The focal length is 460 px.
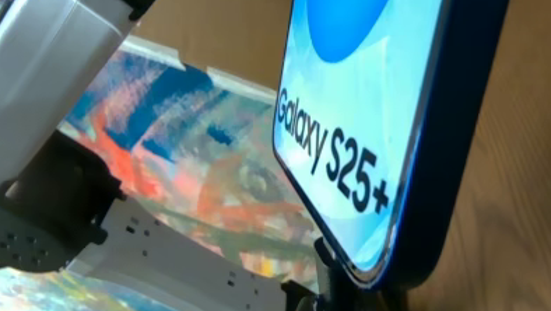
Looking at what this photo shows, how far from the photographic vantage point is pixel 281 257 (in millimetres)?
1254

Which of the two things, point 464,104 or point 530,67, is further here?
point 530,67

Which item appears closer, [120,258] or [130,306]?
[120,258]

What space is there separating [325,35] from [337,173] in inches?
1.18

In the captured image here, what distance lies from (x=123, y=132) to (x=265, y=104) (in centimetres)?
34.1

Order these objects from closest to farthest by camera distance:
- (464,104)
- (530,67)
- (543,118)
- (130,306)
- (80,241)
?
(464,104), (80,241), (543,118), (530,67), (130,306)

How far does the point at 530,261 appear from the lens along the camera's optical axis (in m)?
0.35

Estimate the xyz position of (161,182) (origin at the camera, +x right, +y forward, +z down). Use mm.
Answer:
(-275, 1153, 67)

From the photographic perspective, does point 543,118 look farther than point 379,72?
Yes

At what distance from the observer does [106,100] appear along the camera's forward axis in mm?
1038

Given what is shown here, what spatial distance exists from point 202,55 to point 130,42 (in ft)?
0.46

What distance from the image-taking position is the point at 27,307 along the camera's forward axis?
5.198ft

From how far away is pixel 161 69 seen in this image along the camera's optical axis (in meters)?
0.98

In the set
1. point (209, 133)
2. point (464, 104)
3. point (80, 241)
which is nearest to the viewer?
point (464, 104)

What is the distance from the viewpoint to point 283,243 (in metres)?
1.22

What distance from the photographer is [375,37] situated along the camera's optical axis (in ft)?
0.21

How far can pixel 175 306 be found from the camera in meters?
0.42

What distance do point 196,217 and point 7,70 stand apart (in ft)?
3.15

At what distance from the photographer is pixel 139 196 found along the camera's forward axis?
1.19m

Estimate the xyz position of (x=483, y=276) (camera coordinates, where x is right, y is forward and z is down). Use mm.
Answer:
(196, 408, 115)

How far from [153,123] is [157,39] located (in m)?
0.21

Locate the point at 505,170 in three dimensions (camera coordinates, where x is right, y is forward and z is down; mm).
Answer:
(227, 425, 14)

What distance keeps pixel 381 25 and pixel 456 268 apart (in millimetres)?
450
